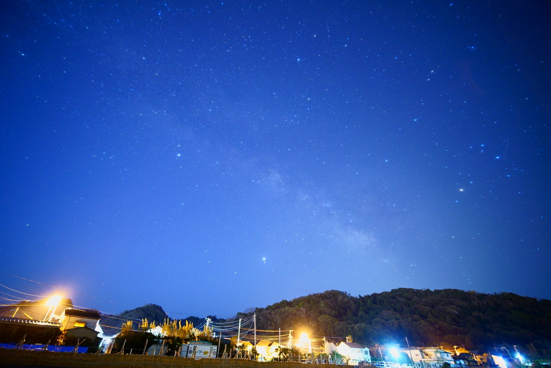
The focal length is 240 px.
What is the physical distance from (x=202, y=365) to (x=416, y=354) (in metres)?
56.8

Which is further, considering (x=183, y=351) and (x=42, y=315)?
(x=42, y=315)

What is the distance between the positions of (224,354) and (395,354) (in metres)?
47.7

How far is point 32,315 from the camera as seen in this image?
1620 inches

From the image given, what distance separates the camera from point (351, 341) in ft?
209

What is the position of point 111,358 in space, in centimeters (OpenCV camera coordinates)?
(-1023, 1083, 1513)

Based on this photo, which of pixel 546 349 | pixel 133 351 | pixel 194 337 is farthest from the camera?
pixel 546 349

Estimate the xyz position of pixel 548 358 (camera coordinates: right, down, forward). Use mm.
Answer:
(59399, 38055, 53000)

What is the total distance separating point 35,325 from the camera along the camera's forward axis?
25516 millimetres

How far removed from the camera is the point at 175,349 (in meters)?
29.5

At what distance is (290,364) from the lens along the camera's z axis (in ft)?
78.8

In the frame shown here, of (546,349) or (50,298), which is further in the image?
(546,349)

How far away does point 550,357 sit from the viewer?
54906 mm

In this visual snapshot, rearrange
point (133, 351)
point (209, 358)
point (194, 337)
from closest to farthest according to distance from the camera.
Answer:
1. point (209, 358)
2. point (133, 351)
3. point (194, 337)

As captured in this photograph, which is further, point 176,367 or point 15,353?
point 176,367

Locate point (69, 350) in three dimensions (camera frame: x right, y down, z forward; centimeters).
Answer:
(-1862, 1502, 2194)

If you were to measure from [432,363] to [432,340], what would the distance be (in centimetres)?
3394

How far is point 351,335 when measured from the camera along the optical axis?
227 feet

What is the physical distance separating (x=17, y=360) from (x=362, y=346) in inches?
2423

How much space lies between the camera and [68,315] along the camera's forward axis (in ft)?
118

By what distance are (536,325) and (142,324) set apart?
359ft

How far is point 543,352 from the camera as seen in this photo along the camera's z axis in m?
58.4

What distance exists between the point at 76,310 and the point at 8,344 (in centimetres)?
1945
